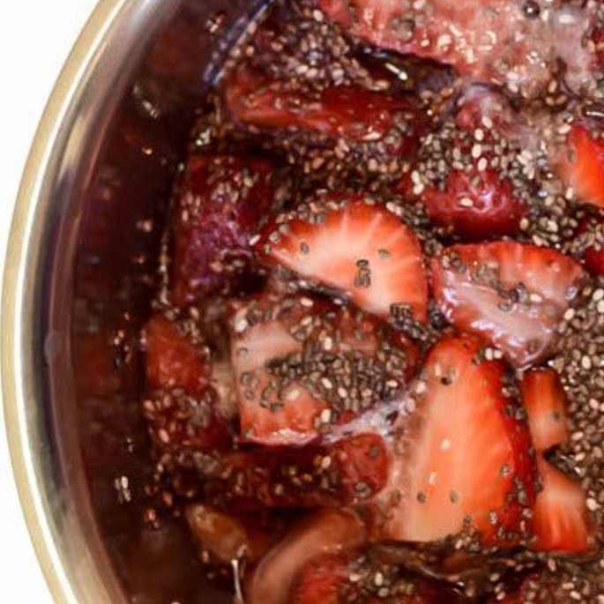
Operator: Before I go further, how long is the red strawberry located at (461,455) in metres? Round it.
Robot: Approx. 0.03 metres.
Operator: Would you say the red strawberry located at (461,455) is wider than 0.01 metres?
Robot: Yes.
Operator: what depth is the red strawberry located at (461,455) at
In metres, please. Round it.
Robot: Approx. 0.34 metres.
